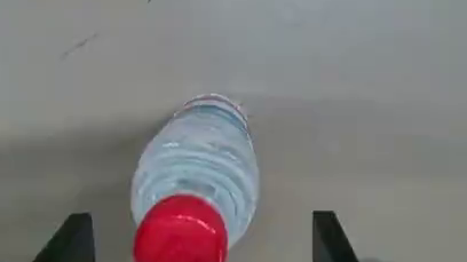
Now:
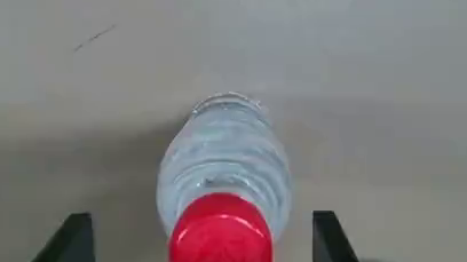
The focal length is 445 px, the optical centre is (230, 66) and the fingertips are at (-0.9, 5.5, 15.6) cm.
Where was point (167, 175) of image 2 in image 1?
[139, 178]
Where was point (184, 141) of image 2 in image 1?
[156, 145]
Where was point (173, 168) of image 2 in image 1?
[144, 171]
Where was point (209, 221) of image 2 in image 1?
[167, 222]
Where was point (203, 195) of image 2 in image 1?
[166, 197]
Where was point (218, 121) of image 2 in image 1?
[190, 126]
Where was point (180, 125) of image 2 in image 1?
[159, 128]
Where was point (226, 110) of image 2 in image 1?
[199, 114]
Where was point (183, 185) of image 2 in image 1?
[155, 187]
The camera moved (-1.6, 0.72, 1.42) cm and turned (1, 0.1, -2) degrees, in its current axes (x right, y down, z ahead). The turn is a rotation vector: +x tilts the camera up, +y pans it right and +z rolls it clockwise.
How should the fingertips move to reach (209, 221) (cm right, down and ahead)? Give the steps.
In image 1: (167, 222)
Lens distortion: small
Corrected for the turn = (167, 222) rotated by (-1, -0.1, 2) degrees = (160, 228)
Disparity in x = 160 - 209 = -49 px
Pixels from centre = 160 - 230 = -70 px
Depth = (focal length * move right - pixels from centre * move ahead) / disparity = (445 * (-1.6) - (-70) * 1.42) / (-49) = (-712 - (-99.4)) / (-49) = -612.6 / (-49) = 12.5 cm
Right of the camera = (x - centre x) * depth / focal length = (209 - 230) * 12.5 / 445 = -0.6 cm
Down from the camera = (y - centre y) * depth / focal length = (221 - 66) * 12.5 / 445 = 4.4 cm
From the fingertips = (right, down, depth) - fingertips = (-0.6, 4.4, 12.5) - (-0.9, 5.5, 15.6) = (0.3, -1.1, -3.1) cm
Between the fingers? maybe
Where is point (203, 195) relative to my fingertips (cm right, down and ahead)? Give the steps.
In image 1: (166, 197)
Lens distortion: small
Corrected for the turn = (166, 197) rotated by (-1, -0.1, 2) degrees = (160, 203)
Disparity in x = 160 - 203 = -43 px
Pixels from centre = 160 - 230 = -70 px
Depth = (focal length * move right - pixels from centre * move ahead) / disparity = (445 * (-1.6) - (-70) * 1.42) / (-43) = (-712 - (-99.4)) / (-43) = -612.6 / (-43) = 14.2 cm
Right of the camera = (x - centre x) * depth / focal length = (203 - 230) * 14.2 / 445 = -0.9 cm
Down from the camera = (y - centre y) * depth / focal length = (195 - 66) * 14.2 / 445 = 4.1 cm
From the fingertips = (right, down, depth) - fingertips = (-0.9, 4.1, 14.2) - (-0.9, 5.5, 15.6) = (0.0, -1.4, -1.4) cm
Between the fingers? maybe
